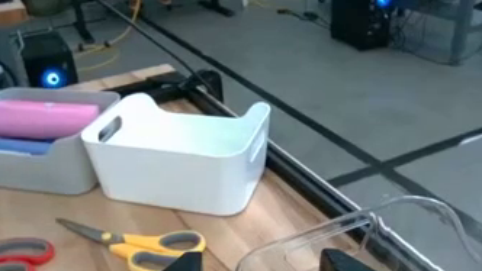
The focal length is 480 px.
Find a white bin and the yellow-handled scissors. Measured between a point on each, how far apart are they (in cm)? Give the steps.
White bin: at (179, 161), depth ≈ 49.5 cm
Yellow-handled scissors: at (150, 252), depth ≈ 46.7 cm
Offset in the image plane ≈ 9.6 cm
Depth offset = 49.5 - 46.7 = 2.8 cm
Total distance = √(offset in the image plane² + depth offset²) = √(9.6² + 2.8²) = 10.0 cm
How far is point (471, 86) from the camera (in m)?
2.78
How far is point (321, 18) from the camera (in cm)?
415.4
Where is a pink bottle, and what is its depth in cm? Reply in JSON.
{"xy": [23, 119], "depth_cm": 61.8}
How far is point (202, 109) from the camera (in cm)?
76.2
